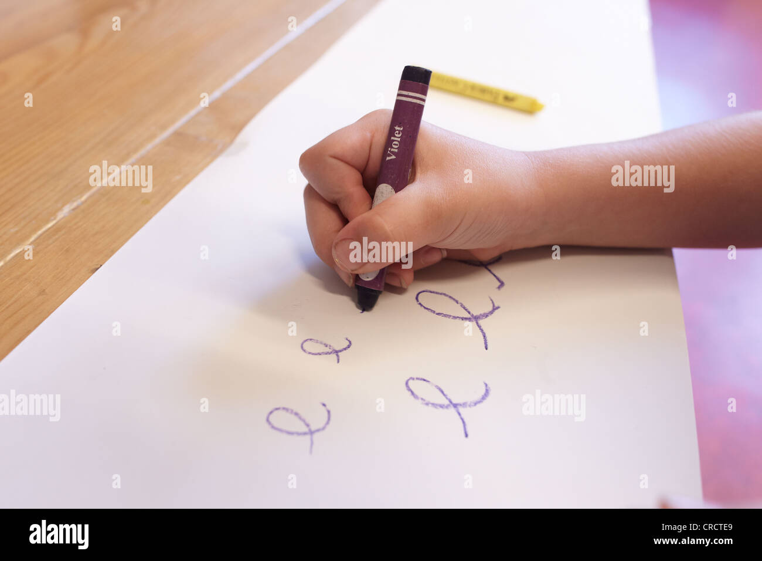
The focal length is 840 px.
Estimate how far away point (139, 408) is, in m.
0.266
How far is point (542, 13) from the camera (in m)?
0.539
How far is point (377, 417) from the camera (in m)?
0.272
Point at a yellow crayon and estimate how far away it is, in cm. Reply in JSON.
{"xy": [485, 93], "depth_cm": 43.4}
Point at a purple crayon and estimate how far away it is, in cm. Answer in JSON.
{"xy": [396, 162], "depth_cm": 29.5}
